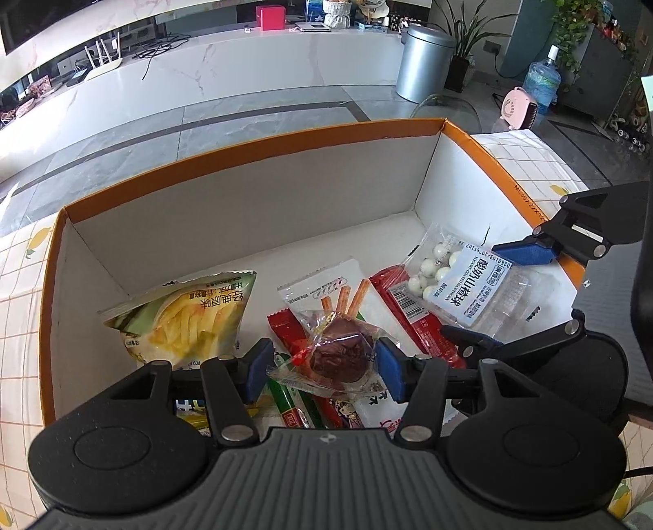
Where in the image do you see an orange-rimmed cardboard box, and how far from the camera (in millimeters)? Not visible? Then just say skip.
(245, 163), 173 millimetres
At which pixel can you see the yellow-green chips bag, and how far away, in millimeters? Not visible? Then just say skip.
(184, 322), 149 millimetres
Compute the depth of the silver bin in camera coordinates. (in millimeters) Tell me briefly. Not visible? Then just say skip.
The depth of the silver bin is 1115 millimetres.
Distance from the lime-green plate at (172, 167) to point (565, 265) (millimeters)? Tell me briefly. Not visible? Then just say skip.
skip
